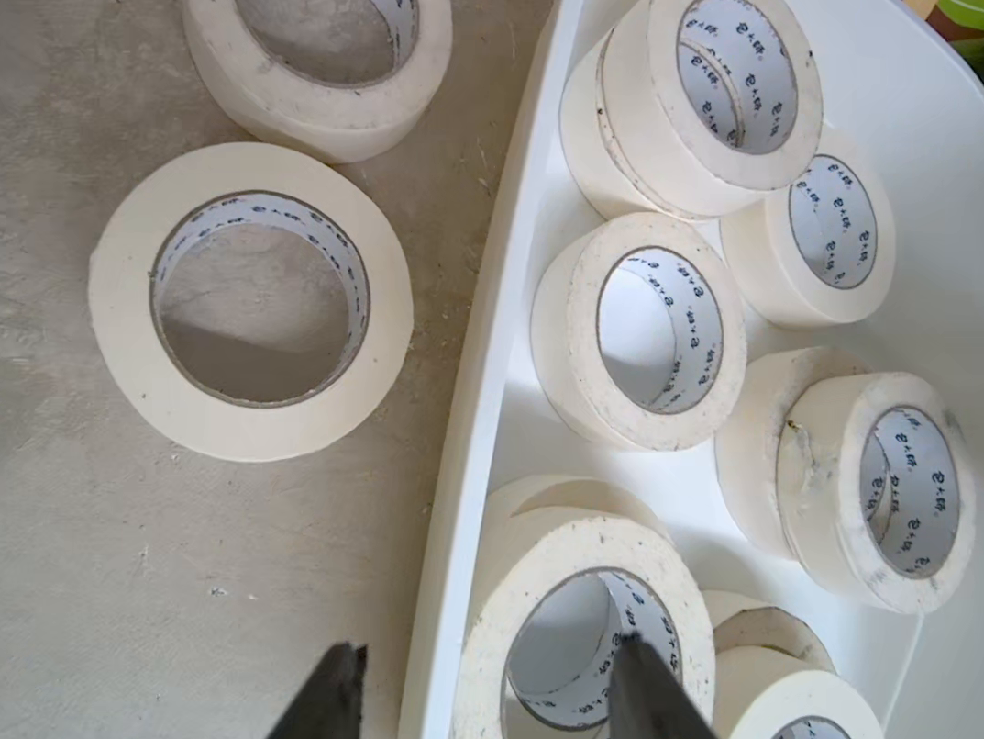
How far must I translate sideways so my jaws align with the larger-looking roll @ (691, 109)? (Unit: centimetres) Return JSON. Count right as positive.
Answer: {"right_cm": 9}
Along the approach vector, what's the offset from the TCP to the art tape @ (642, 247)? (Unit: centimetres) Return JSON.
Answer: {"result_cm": 24}
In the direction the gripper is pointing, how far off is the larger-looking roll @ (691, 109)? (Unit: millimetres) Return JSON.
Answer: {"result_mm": 242}
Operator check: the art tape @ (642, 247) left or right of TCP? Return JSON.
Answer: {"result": "right"}
